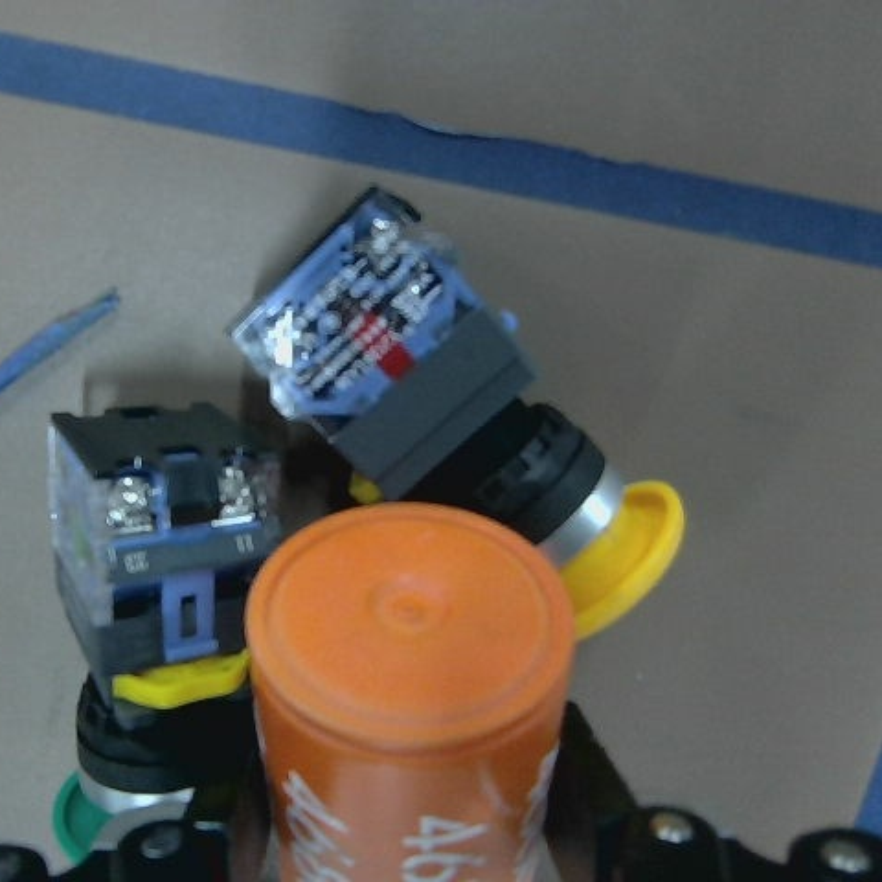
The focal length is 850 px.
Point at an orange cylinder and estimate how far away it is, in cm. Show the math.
Position in the image: (412, 625)
Edges: (256, 692), (565, 692)
Size in pixels = 565 - 256 = 309 px
True size ≈ 3.6 cm
Depth = focal length · true size / size in pixels = 850 · 3.6 / 309 = 9.9 cm
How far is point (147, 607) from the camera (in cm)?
13.1
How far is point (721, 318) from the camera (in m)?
0.162
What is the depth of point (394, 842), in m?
0.101
